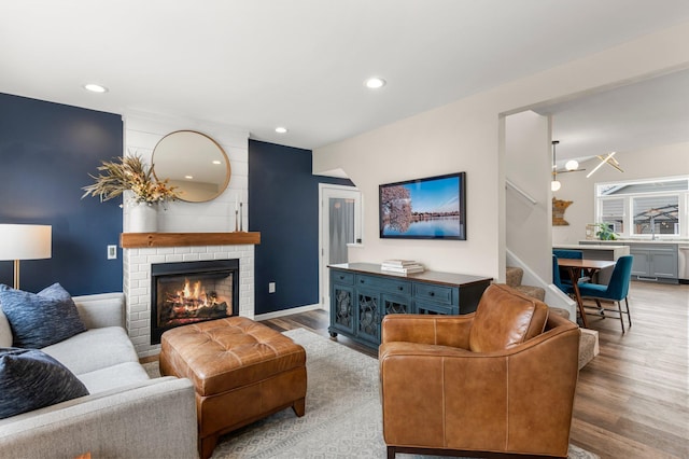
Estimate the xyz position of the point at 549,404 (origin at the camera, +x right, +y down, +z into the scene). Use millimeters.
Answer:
(904, 771, 1485)

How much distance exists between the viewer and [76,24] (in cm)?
190

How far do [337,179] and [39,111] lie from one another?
3466 mm

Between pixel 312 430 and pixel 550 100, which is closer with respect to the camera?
pixel 312 430

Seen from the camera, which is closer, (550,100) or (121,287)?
(550,100)

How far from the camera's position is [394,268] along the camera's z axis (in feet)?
10.5

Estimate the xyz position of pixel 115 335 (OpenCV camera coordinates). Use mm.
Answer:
(-1609, 746, 2371)

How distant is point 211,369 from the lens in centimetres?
179

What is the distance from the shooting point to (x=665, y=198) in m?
6.97

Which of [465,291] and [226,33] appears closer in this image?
[226,33]

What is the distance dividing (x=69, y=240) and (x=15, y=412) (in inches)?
103

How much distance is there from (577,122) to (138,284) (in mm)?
5020

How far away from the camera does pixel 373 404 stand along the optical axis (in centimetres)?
228

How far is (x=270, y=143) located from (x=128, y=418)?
149 inches

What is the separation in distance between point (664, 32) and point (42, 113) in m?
4.70

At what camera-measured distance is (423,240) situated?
3426 millimetres

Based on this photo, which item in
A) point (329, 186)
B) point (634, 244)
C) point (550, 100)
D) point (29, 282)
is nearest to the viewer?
point (550, 100)

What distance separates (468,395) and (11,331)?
2.65 metres

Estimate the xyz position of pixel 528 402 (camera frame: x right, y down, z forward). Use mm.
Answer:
(814, 766, 1495)

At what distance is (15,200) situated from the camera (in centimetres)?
289

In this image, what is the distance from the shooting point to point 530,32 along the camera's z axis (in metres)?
2.00

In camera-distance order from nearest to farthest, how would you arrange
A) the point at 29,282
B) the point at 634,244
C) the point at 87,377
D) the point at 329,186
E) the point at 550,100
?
the point at 87,377 < the point at 550,100 < the point at 29,282 < the point at 329,186 < the point at 634,244

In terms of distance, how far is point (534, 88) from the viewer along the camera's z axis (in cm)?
256
